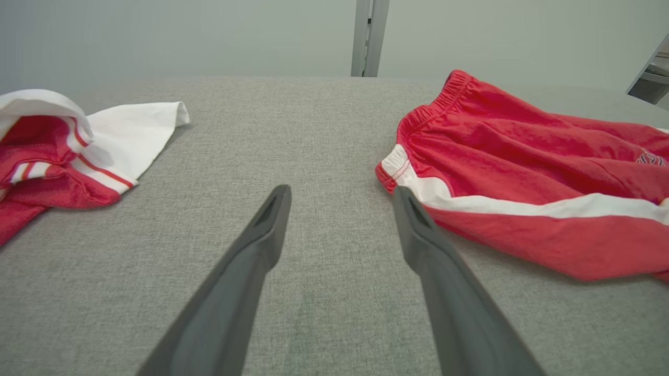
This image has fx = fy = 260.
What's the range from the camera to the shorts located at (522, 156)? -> 196 mm.
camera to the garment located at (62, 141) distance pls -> 177 mm.
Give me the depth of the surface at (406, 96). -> 342 mm.
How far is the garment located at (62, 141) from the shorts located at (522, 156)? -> 348 mm.
